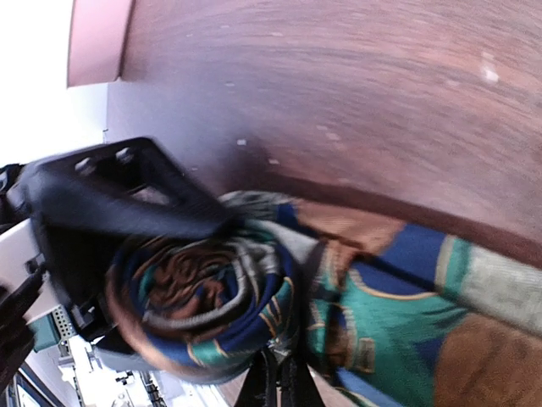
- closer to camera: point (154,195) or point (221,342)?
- Point (221,342).
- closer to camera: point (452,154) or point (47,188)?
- Point (452,154).
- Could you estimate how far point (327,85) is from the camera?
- Approx. 3.1 in.
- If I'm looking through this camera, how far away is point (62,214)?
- Approx. 3.6 in.
